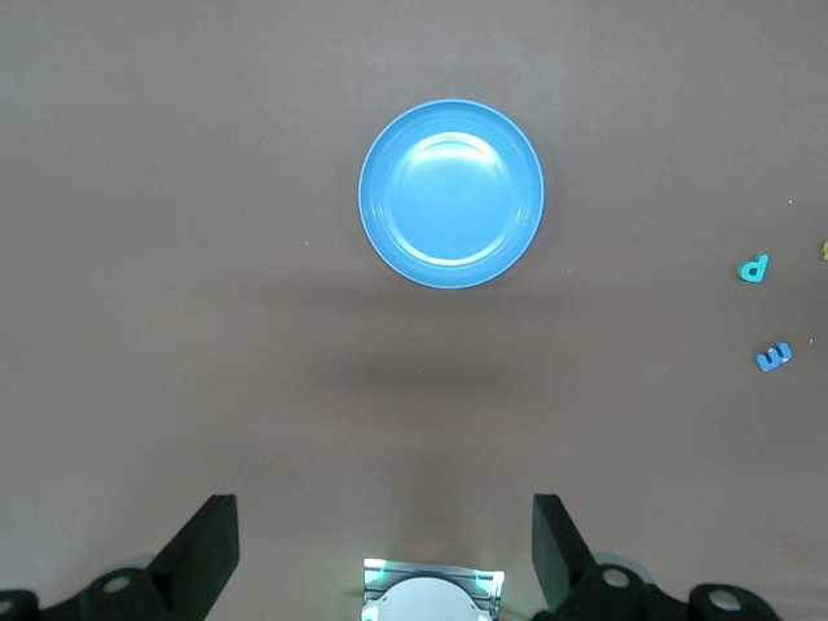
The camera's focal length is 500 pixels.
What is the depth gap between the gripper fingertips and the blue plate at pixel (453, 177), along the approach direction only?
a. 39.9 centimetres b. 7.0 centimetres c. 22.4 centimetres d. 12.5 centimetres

a

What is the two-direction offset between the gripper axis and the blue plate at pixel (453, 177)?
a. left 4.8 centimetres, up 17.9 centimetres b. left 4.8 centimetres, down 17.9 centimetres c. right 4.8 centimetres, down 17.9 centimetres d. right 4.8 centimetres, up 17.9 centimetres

d

